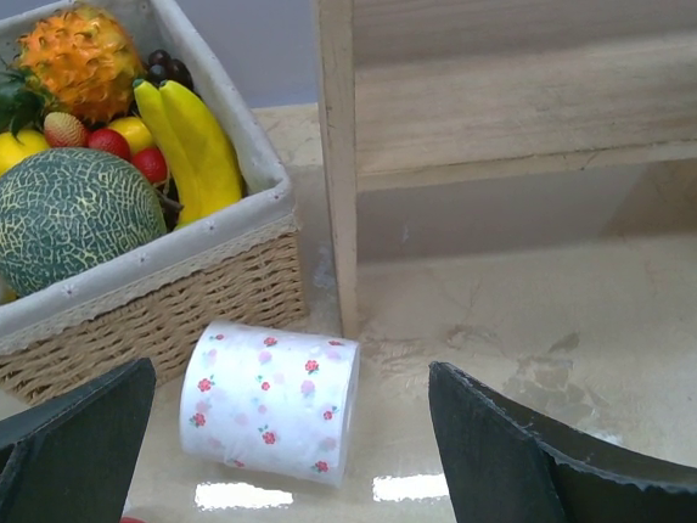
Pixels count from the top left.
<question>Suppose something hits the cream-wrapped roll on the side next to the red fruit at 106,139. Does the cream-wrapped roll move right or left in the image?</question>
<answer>right</answer>
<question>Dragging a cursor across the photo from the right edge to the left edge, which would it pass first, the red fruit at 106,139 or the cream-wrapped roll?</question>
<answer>the cream-wrapped roll</answer>
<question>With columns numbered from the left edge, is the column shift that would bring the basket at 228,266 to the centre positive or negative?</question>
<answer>positive</answer>
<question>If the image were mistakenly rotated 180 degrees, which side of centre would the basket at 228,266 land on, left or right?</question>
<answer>right</answer>
